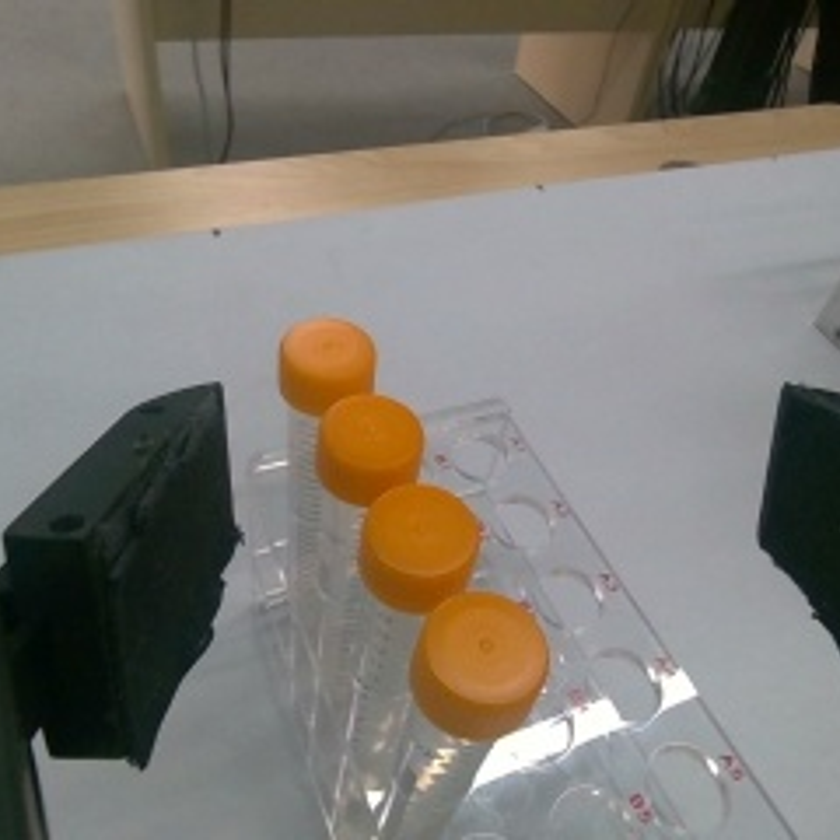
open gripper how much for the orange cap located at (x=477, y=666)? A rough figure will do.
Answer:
about 2 centimetres
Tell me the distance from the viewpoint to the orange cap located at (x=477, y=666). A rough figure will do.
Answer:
about 11 centimetres
